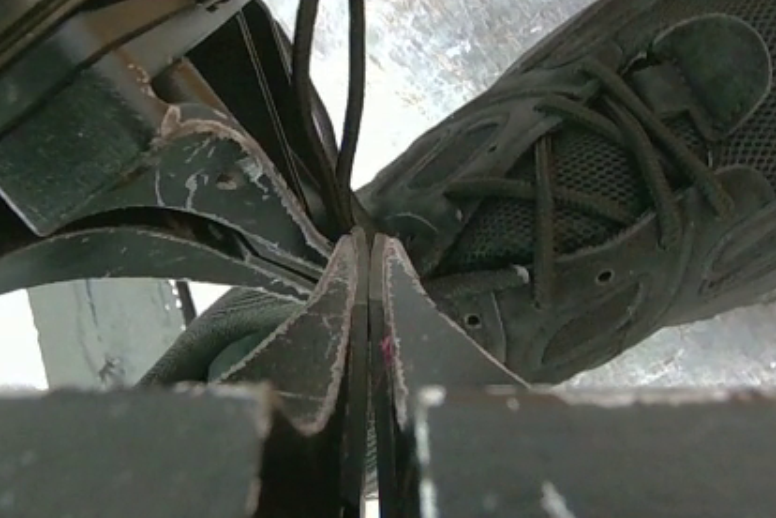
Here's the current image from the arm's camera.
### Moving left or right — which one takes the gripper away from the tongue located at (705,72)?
Left.

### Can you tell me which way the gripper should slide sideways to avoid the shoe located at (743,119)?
Left.

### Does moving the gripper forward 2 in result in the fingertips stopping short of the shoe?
Nope.

